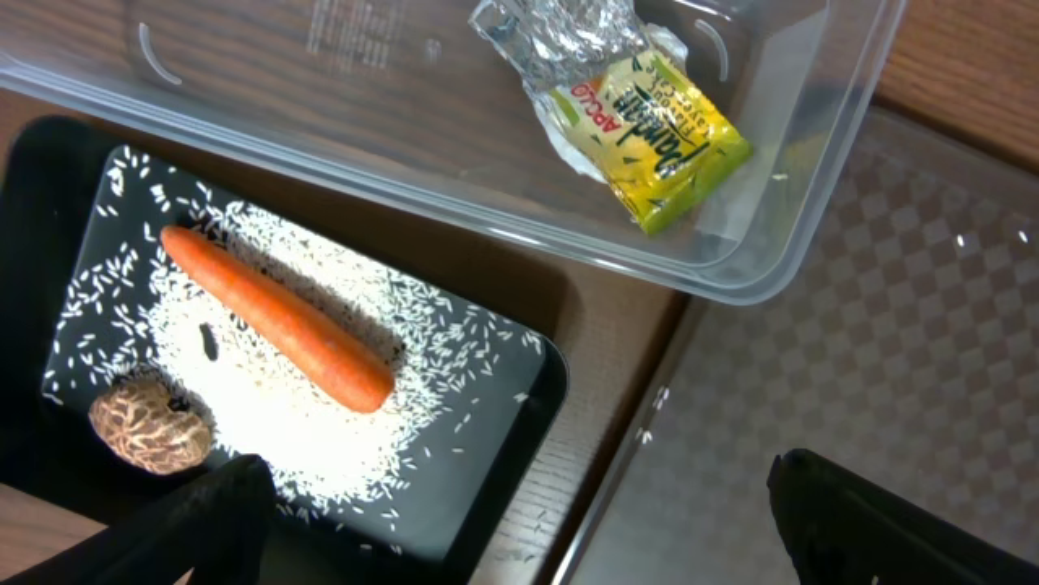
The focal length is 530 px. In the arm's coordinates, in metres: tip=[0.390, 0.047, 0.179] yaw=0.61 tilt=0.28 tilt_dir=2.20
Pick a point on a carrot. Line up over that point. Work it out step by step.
Carrot: at (333, 358)
Where the gripper would land: (522, 295)
Offset right in the image ≈ -0.093 m
Offset up in the image ≈ -0.028 m
Image right, in the arm's axes = (cos(yaw), sin(yaw)) = (cos(0.61), sin(0.61)) = (0.820, 0.573)
Image up, in the arm's axes = (-sin(yaw), cos(yaw)) = (-0.573, 0.820)
Move = offset right × image right + offset up × image up = -0.093 × (0.820, 0.573) + (-0.028) × (-0.573, 0.820) = (-0.060, -0.076) m
Goal = tip + move = (0.390, 0.047) + (-0.060, -0.076) = (0.330, -0.029) m
Length of the move = √((-0.060)² + (-0.076)²) = 0.097 m
Already lined up (within 0.02 m)? 0.097 ≥ 0.02, so no
